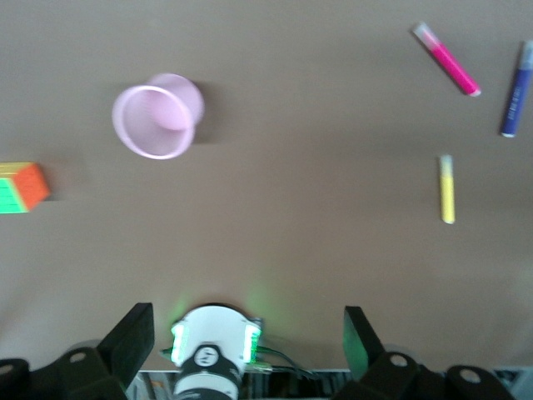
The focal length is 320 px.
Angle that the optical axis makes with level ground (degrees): 60
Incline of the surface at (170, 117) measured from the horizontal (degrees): 5
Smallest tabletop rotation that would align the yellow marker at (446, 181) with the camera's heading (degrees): 16
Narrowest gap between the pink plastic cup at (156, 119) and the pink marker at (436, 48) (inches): 11.5
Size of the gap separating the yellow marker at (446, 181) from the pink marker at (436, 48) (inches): 3.8
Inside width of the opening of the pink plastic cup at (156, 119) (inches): 3.3
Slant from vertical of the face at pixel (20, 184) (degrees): 2
